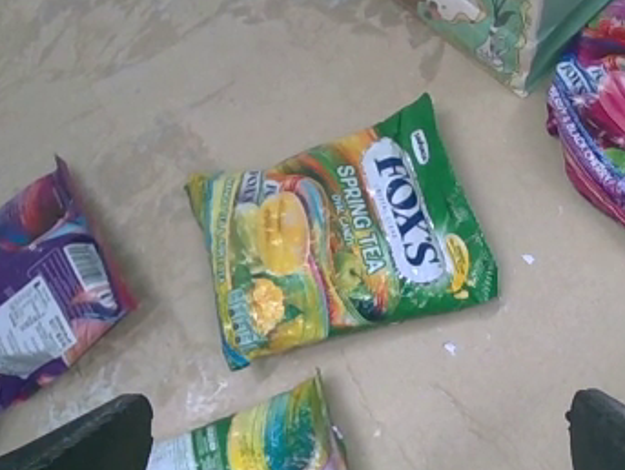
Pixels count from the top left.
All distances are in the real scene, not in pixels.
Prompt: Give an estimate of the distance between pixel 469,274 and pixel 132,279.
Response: about 21.4 centimetres

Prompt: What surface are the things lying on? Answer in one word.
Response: Floor

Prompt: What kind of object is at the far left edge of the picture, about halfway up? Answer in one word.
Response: Packet

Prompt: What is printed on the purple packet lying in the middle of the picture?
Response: The packet in the middle is green and yellow, not purple, and it reads "Fox's Spring Tea".

